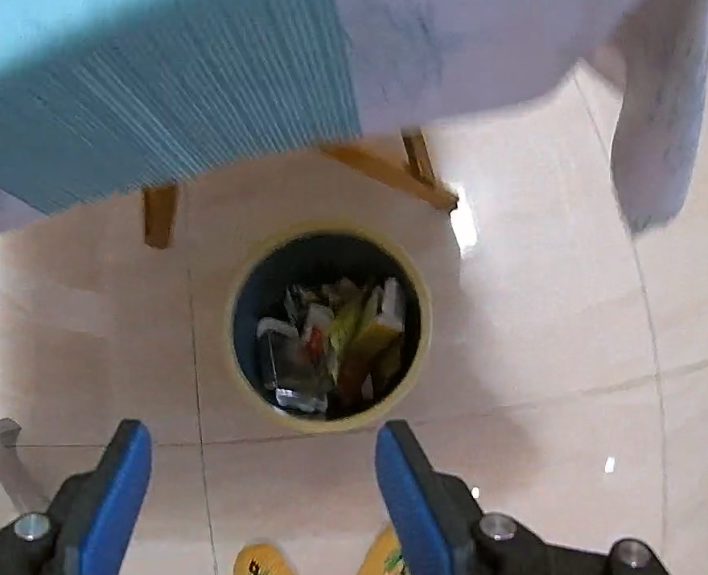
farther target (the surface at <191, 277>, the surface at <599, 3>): the surface at <191, 277>
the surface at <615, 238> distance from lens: 75.1 cm
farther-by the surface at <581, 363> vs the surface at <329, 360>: 11.1 cm
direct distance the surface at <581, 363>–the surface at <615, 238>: 21.9 cm
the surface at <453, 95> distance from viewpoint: 24.1 cm
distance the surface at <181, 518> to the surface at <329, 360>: 42.3 cm
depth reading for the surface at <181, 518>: 74.2 cm
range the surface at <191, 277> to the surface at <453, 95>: 68.2 cm
